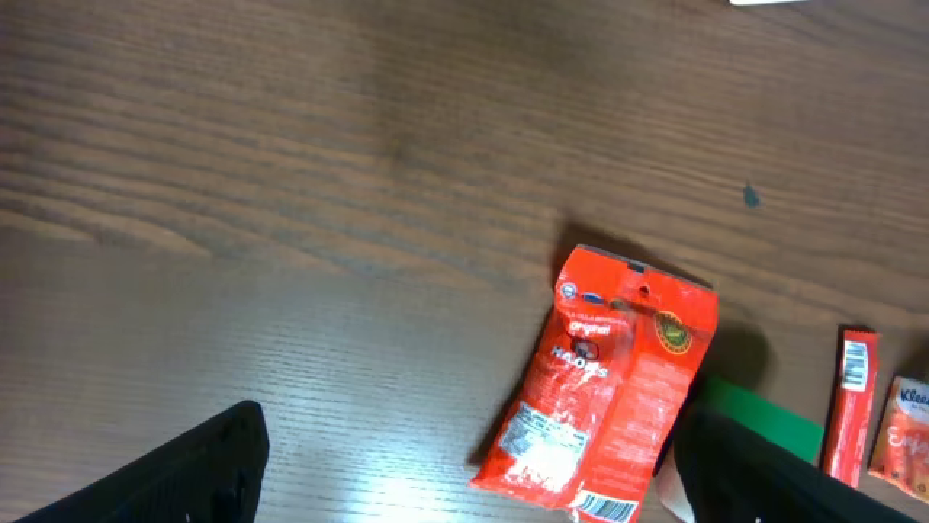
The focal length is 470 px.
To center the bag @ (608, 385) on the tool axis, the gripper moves 3 in to the right and 4 in down.
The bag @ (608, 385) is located 8 in from the end effector's fingertips.
